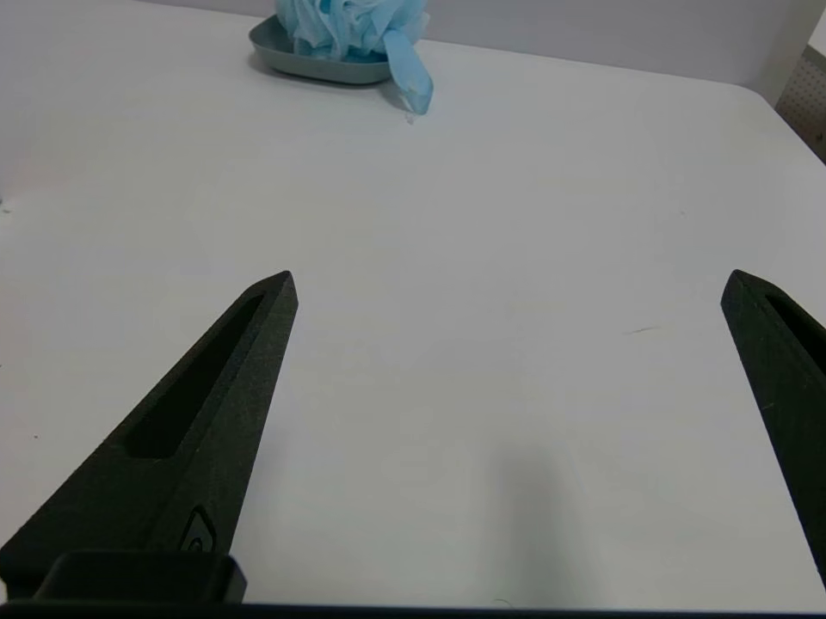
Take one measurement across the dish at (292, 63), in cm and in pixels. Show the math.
Actual span ≈ 11.6 cm
Opposite edges: (249, 33), (377, 84)
Span in the image = √((377 − 249)² + (84 − 33)²) = 138 px
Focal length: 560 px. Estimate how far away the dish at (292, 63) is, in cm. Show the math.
Depth = focal length × actual span / span in the image = 560 × 11.6 / 138 = 47.1 cm
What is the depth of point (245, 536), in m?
0.184
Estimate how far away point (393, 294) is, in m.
0.281
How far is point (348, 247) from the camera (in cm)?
30.4
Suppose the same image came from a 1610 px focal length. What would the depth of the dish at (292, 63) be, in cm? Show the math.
Depth = focal length × actual span / span in the image = 1610 × 11.6 / 138 = 135.3 cm
